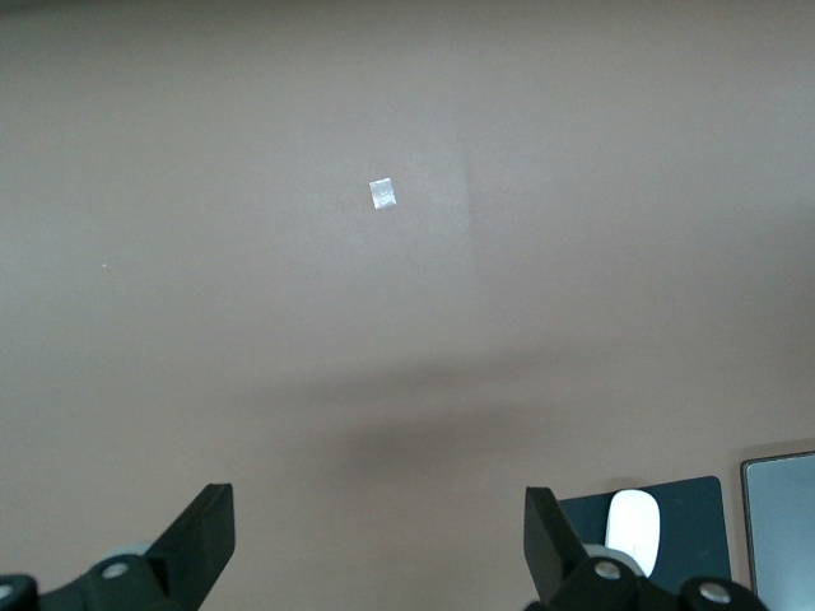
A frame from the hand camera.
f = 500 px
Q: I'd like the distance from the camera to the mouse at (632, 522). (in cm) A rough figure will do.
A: 56 centimetres
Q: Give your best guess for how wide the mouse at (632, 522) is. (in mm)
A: 60 millimetres
